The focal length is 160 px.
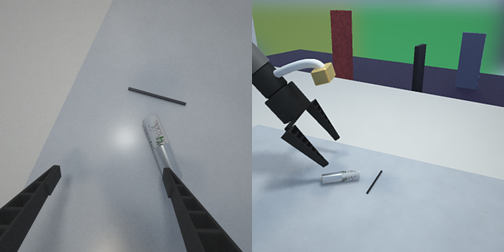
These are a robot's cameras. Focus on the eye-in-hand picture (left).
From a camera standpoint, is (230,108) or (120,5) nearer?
(230,108)

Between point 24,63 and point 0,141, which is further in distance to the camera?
point 24,63

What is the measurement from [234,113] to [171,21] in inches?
5.79

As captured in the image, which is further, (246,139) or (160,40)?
(160,40)

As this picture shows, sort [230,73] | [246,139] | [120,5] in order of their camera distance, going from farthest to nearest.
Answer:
[120,5] > [230,73] > [246,139]

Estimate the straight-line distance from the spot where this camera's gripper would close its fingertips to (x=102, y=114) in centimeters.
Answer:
7.3

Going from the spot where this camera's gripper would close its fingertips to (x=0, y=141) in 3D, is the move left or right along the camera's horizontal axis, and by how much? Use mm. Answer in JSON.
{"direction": "left", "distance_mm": 128}

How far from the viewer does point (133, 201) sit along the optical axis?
15.6 cm

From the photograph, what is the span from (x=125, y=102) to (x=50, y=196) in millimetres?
127

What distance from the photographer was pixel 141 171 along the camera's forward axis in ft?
0.537

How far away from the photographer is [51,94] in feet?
0.625

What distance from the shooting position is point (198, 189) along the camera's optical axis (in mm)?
158

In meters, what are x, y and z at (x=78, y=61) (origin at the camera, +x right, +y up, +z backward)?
(-0.060, 0.083, -0.203)

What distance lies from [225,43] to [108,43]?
15.2cm

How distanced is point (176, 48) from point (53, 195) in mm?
225

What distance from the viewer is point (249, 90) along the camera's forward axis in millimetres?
186

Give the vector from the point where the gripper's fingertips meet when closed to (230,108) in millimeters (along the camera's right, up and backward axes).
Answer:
(131, 59, -47)

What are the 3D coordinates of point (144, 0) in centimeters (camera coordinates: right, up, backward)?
(2.7, 18.0, -22.7)

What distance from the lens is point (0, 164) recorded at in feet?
0.556

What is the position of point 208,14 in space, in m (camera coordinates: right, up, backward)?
(0.115, 0.155, -0.218)

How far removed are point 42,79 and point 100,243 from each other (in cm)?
19.2

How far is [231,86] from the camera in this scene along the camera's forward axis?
188 mm

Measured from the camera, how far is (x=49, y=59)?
8.04 inches

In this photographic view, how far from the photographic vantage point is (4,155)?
6.77 inches

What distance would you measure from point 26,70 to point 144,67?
0.151 meters

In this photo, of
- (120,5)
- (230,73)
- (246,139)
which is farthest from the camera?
(120,5)
